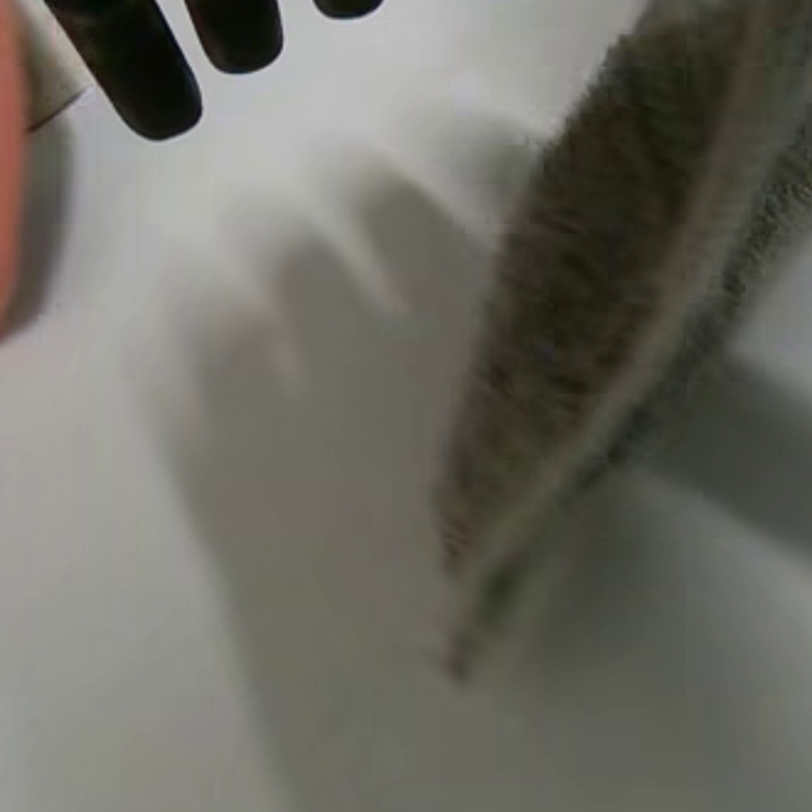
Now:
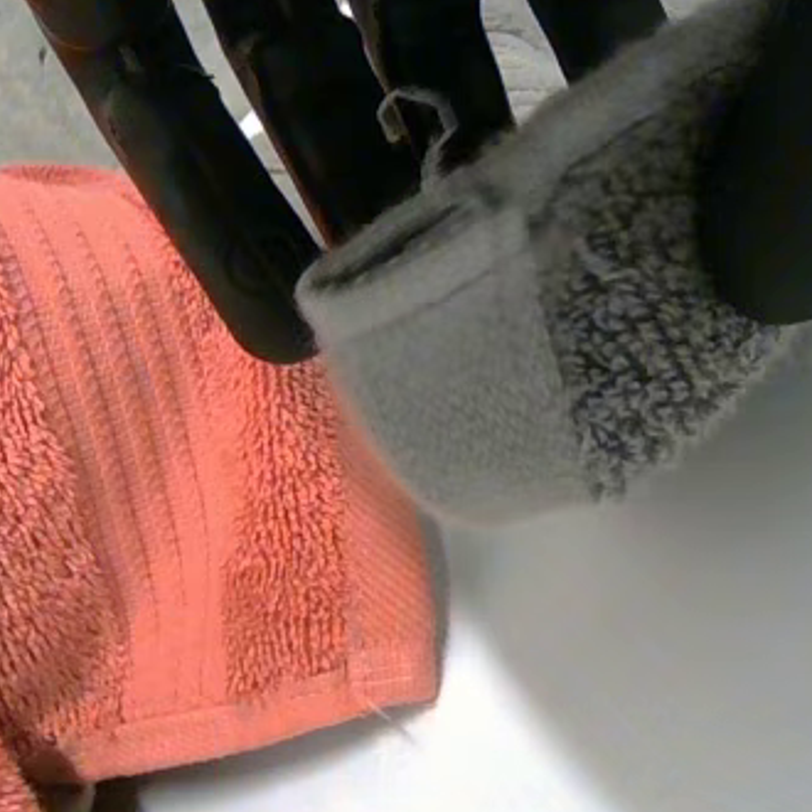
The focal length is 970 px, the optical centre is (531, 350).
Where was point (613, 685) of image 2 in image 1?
[100, 421]
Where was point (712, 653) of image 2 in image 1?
[178, 414]
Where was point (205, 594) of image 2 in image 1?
out of view
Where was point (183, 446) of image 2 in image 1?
out of view
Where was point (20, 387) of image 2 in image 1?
out of view
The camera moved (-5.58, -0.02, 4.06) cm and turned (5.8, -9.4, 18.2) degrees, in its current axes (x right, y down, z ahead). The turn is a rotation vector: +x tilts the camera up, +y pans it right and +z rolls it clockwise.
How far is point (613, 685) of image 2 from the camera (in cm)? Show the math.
Same point in image 1: (100, 421)
Lens distortion: small
Without the rotation = (100, 421) rotated by (-5.8, 9.4, -18.2) degrees = (327, 616)
Disparity in x = 327 - 613 = -286 px
Pixels from centre = 327 - 531 = -204 px
Depth = (focal length * move right - pixels from centre * move ahead) / disparity = (970 * (-5.58) - (-204) * 4.06) / (-286) = (-5412.6 - (-828.24)) / (-286) = -4584.36 / (-286) = 16.0 cm
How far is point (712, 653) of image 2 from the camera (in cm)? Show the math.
Same point in image 1: (178, 414)
Lens distortion: small
Without the rotation = (178, 414) rotated by (-5.8, 9.4, -18.2) degrees = (394, 588)
Disparity in x = 394 - 712 = -318 px
Pixels from centre = 394 - 531 = -137 px
Depth = (focal length * move right - pixels from centre * move ahead) / disparity = (970 * (-5.58) - (-137) * 4.06) / (-318) = (-5412.6 - (-556.22)) / (-318) = -4856.38 / (-318) = 15.3 cm
